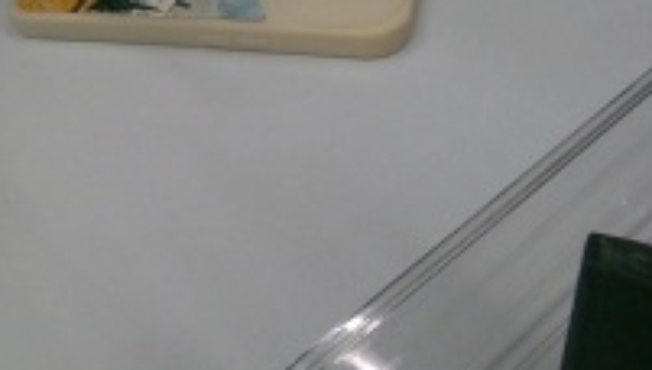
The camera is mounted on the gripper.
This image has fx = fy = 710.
is the point at (131, 73) closer than 20 cm to the camera
(Y/N) Answer: N
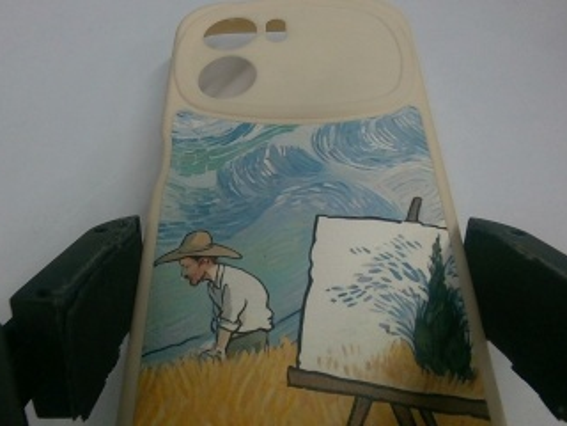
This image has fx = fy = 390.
is the point at (298, 291) closer than 5 cm to the camera
(Y/N) Answer: N
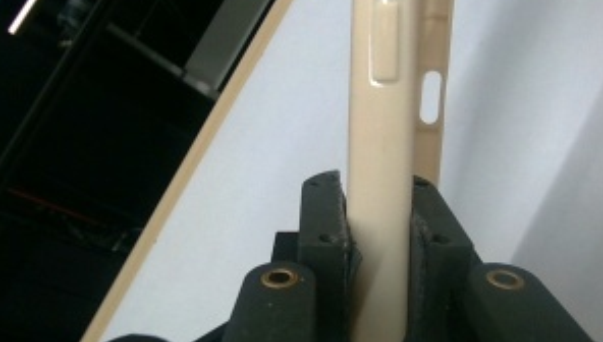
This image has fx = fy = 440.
is the point at (214, 25) closer than 97 cm to the camera
(Y/N) Answer: N
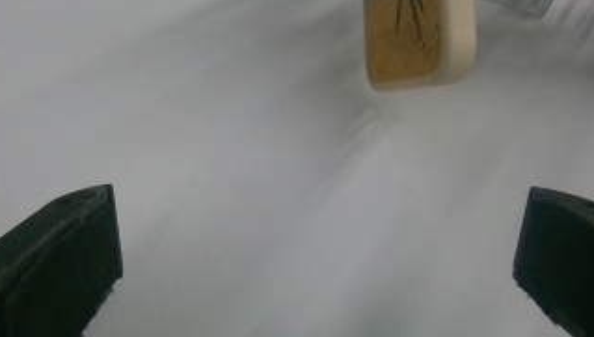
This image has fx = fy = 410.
is the point at (66, 256) closer than 3 cm to the camera
(Y/N) Answer: N
